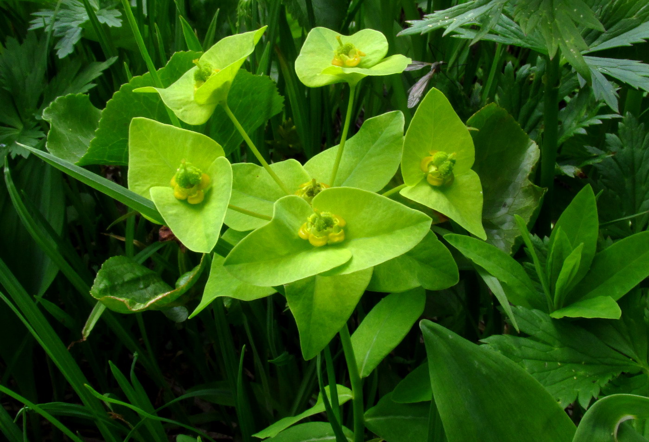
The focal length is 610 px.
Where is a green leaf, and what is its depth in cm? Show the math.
Pixel: (561, 356)
Edge pixels: (490, 336), (635, 370)
Apparent size = √((635 − 490)² + (370 − 336)²) = 149 px
True size ≈ 3.4 cm
Depth = focal length × true size ÷ apparent size = 610 × 3.4 ÷ 149 = 13.9 cm
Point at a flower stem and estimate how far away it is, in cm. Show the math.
Pixel: (345, 132)
Edge pixels: (332, 185), (355, 83)
Apparent size = √((355 − 332)² + (185 − 83)²) = 105 px
True size ≈ 2.3 cm
Depth = focal length × true size ÷ apparent size = 610 × 2.3 ÷ 105 = 13.4 cm
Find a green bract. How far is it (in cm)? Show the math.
Pixel: (303, 259)
Edge pixels: (224, 263), (426, 216)
Apparent size = √((426 − 224)² + (263 − 216)²) = 207 px
True size ≈ 3.8 cm
Depth = focal length × true size ÷ apparent size = 610 × 3.8 ÷ 207 = 11.2 cm
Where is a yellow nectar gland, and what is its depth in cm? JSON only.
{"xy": [322, 229], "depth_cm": 11.5}
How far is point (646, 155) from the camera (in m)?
0.169
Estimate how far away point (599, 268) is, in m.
0.149
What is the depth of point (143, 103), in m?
0.154
